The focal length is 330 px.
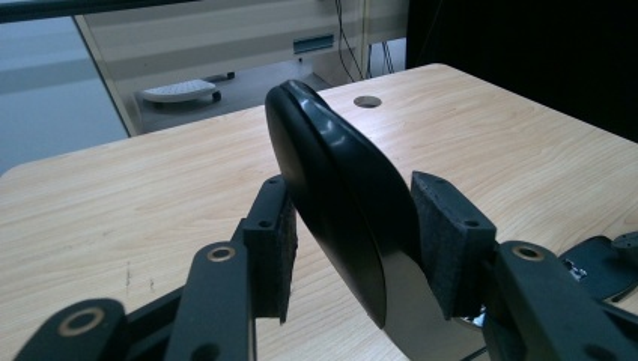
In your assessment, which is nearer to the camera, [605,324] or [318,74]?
[605,324]

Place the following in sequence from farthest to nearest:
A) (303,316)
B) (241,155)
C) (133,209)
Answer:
(241,155) → (133,209) → (303,316)

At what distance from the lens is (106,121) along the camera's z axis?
1.295 meters

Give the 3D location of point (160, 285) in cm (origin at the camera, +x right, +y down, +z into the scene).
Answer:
(-14.8, 9.7, 30.3)

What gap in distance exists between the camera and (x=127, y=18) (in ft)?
3.933

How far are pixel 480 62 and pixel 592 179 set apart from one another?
119.6 cm

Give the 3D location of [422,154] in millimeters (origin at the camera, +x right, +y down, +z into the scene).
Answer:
(141, -36, 451)

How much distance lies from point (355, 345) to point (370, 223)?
21.8 cm

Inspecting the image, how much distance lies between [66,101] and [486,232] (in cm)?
150.7

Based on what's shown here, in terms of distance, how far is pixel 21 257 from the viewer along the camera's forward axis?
331 mm

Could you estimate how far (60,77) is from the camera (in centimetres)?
114.7

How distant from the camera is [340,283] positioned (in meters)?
0.298

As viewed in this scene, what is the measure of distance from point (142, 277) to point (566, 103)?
4.430ft

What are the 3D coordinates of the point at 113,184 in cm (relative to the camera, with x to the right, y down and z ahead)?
(-26.7, 0.5, 42.1)

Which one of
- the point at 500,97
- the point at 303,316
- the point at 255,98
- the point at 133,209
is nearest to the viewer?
the point at 303,316

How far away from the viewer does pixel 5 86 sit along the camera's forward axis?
1083 millimetres

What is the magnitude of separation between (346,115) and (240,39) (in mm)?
1135

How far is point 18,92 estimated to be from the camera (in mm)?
1106

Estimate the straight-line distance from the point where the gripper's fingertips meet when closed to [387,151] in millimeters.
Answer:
360

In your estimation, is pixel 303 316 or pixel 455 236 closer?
pixel 455 236

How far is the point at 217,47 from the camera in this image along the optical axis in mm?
1442

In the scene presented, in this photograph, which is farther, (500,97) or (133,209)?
(500,97)

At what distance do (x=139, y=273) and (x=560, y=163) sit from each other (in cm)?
51.6

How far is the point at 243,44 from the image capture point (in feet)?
4.873

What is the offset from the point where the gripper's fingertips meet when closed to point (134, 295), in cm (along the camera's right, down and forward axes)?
(-17.7, 9.7, 18.1)

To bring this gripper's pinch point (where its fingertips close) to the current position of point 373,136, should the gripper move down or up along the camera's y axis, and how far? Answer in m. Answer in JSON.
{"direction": "up", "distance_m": 0.074}

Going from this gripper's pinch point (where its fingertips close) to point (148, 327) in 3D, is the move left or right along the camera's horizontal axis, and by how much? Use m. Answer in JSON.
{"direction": "left", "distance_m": 0.042}
